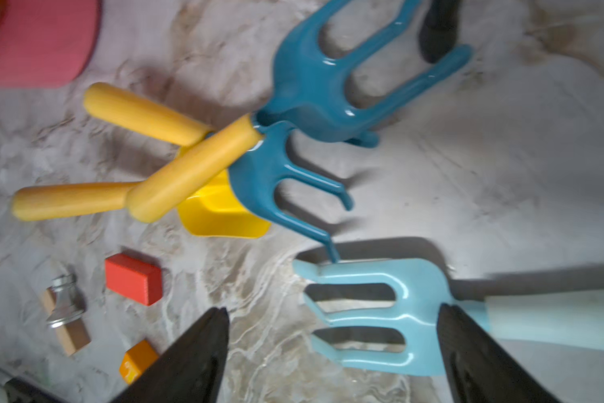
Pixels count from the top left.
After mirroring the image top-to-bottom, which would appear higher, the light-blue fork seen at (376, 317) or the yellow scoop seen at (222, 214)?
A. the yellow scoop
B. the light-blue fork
B
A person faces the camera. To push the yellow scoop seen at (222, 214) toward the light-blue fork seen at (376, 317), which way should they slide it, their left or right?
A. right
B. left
B
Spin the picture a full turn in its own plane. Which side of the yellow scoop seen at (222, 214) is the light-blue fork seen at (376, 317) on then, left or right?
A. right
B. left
A
